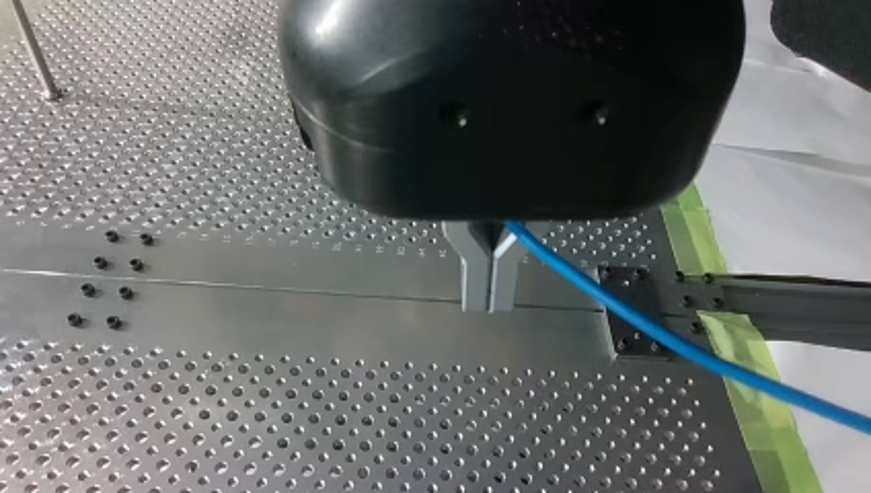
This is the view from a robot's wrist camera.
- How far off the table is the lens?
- It's 44.6cm up.
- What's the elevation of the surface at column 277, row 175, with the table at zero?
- It's 0.0cm up.
